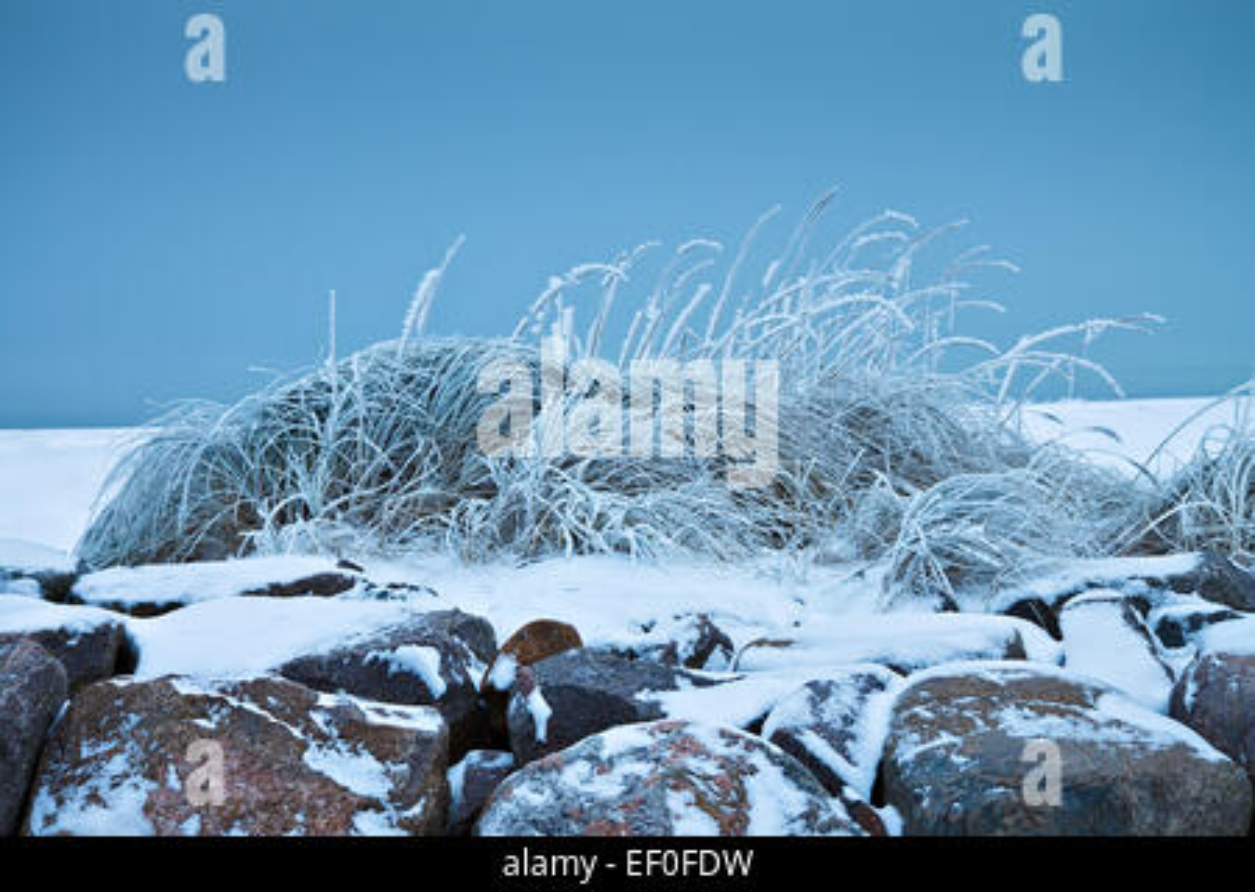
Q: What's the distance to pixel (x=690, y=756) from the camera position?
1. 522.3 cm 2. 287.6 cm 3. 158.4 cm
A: 2
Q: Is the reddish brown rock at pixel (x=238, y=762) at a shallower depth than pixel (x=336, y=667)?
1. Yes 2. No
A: 1
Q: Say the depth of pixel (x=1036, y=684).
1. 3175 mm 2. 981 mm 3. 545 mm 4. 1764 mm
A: 1
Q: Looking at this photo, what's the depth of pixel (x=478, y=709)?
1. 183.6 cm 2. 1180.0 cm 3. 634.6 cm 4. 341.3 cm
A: 4
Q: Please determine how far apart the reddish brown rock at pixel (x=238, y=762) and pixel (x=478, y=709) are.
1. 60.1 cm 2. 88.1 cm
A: 1
